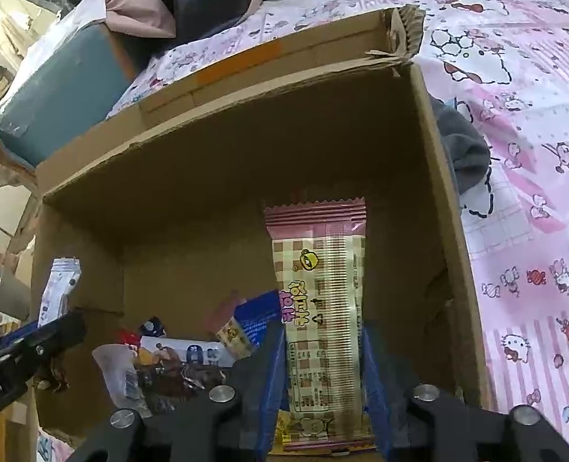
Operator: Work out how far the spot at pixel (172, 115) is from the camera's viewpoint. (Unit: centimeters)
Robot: I'd say 35.3 centimetres.
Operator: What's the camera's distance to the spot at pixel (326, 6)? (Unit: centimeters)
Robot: It's about 56.3 centimetres away.
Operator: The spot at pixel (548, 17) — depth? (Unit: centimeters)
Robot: Somewhere near 29.6 centimetres.
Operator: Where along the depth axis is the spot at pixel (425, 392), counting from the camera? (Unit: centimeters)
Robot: Roughly 7.1 centimetres.
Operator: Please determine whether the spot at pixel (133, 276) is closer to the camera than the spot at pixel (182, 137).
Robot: No.
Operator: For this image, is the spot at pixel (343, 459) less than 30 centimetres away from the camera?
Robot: Yes.
